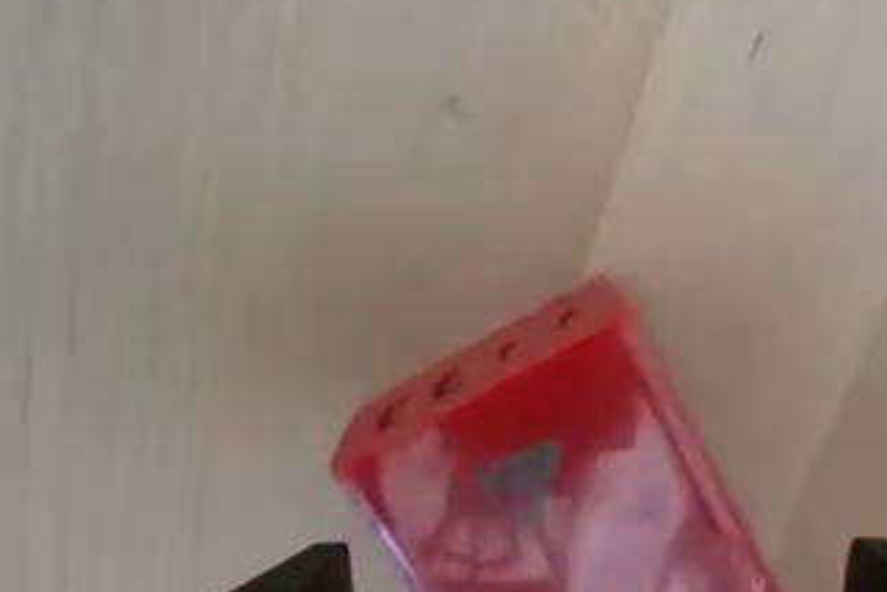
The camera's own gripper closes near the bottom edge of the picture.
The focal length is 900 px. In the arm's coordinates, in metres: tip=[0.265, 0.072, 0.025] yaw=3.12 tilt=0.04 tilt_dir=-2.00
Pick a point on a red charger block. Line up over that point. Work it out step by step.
Red charger block: pixel (518, 463)
Where the gripper would land: (609, 571)
Error right in the image ≈ -0.011 m
Error up in the image ≈ 0.014 m
Image right, in the arm's axes = (cos(yaw), sin(yaw)) = (cos(3.12), sin(3.12)) = (-1.000, 0.022)
Image up, in the arm's axes = (-sin(yaw), cos(yaw)) = (-0.022, -1.000)
Move = error right · image right + error up · image up = -0.011 · (-1.000, 0.022) + 0.014 · (-0.022, -1.000) = (0.011, -0.014) m
Target = tip + move = (0.265, 0.072) + (0.011, -0.014) = (0.276, 0.058) m
Distance to move = √(0.011² + (-0.014)²) = 0.018 m
Lined up before moving (within 0.02 m)? 0.018 < 0.02, so yes
